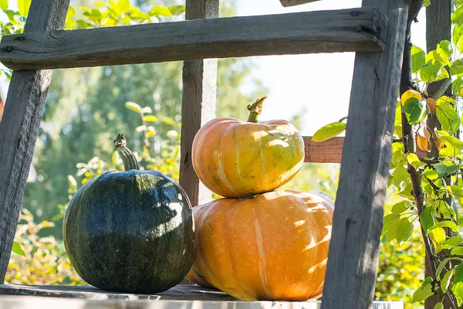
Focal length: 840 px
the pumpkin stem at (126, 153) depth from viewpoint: 5.6 feet
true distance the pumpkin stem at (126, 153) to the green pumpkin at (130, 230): 0.7 feet
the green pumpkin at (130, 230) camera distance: 5.1 feet
